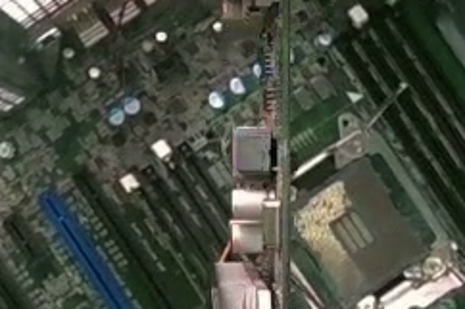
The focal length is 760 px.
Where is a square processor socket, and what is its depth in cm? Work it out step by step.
Location: (352, 227)
Opposite edges: (325, 184), (387, 281)
Size in the image = √((387 - 325)² + (281 - 184)²) = 115 px
Physical size ≈ 5.7 cm
Depth = focal length × physical size / size in the image = 760 × 5.7 / 115 = 37.7 cm
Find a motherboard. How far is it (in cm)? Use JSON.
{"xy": [35, 275], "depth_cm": 37.5}
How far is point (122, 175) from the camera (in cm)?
37.6
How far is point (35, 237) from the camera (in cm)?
37.4
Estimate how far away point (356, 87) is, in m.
0.377
